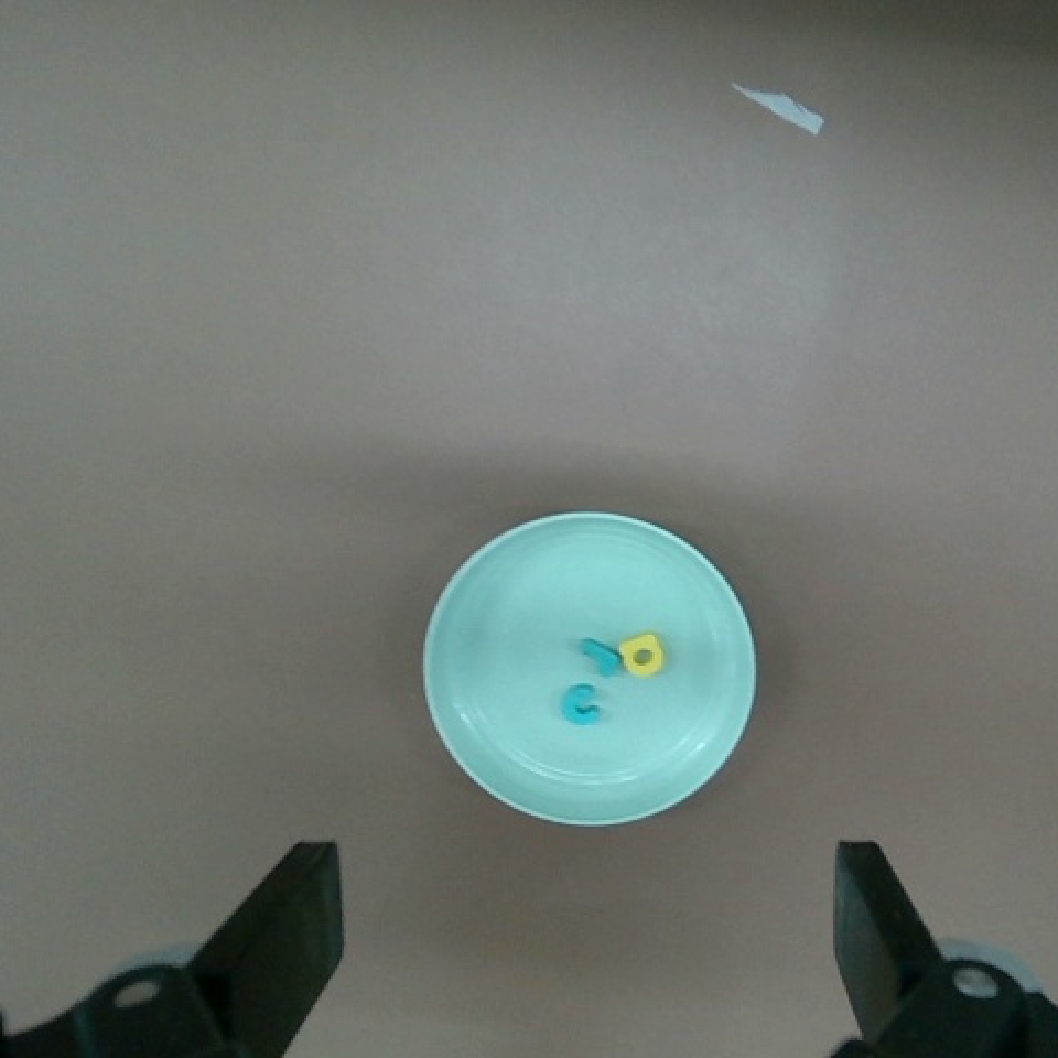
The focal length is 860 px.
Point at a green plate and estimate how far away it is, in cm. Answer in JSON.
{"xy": [556, 583], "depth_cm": 51.9}
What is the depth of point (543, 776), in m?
0.54
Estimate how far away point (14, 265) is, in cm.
48.3
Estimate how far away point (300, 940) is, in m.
0.13
